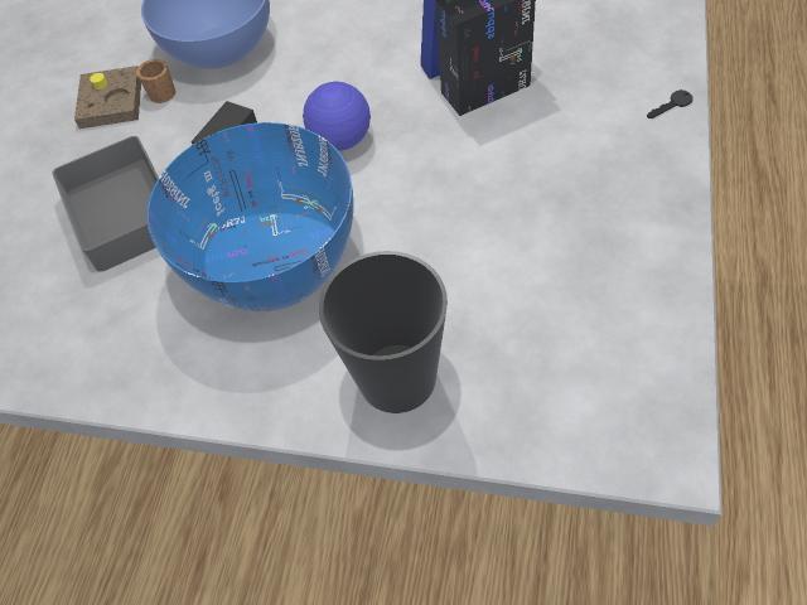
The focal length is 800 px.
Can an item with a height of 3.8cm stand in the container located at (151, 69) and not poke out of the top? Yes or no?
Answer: no
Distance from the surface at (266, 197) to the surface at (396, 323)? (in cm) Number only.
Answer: 20.4
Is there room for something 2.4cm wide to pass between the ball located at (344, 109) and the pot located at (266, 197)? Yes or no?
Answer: yes
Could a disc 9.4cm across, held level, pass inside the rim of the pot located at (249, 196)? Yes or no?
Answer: yes
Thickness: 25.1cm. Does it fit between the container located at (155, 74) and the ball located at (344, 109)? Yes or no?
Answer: no
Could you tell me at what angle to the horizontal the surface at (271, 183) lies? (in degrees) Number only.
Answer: 65
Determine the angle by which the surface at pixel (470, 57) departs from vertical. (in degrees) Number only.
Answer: 0
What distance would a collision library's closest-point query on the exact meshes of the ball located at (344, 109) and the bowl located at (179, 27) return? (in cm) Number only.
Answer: 10.8
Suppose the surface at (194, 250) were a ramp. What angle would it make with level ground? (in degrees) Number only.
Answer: 63
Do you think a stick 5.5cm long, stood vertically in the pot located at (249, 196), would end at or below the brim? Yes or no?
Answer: yes
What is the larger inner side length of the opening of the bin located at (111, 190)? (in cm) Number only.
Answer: 11.0
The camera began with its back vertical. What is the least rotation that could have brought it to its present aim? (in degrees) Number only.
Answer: 57
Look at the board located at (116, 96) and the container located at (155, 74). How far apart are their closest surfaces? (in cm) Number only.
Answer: 0.9
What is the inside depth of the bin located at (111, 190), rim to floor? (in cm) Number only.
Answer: 3.0
